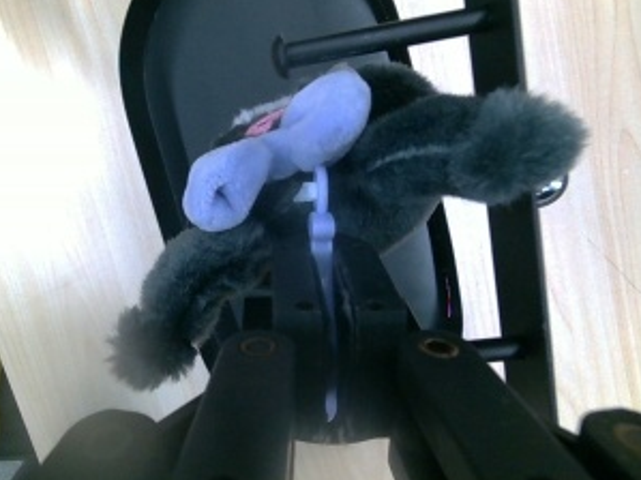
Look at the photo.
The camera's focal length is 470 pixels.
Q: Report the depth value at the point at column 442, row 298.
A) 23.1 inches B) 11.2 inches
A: B) 11.2 inches
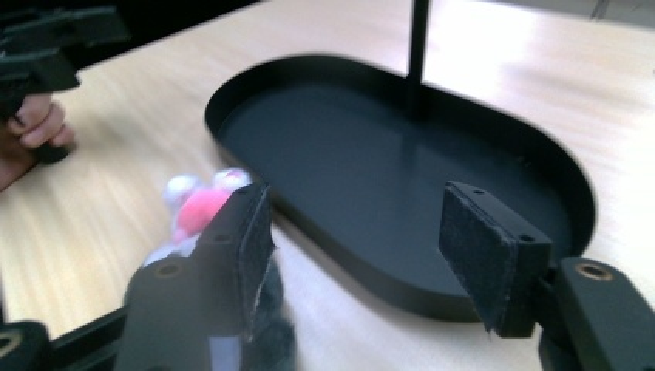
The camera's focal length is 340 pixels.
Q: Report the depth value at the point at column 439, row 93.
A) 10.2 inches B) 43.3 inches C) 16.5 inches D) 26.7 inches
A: A) 10.2 inches
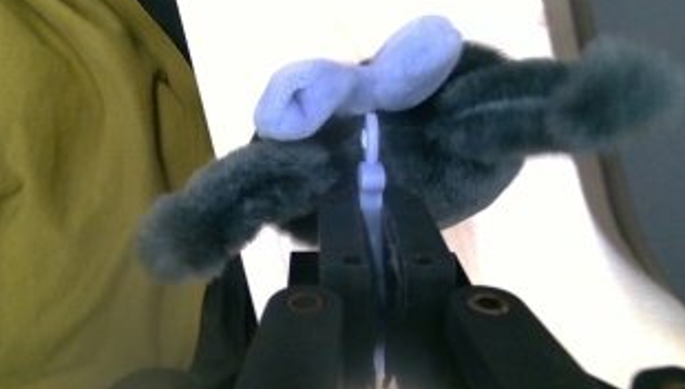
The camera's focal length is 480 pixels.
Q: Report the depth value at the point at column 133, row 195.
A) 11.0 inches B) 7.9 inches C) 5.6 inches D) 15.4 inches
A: A) 11.0 inches
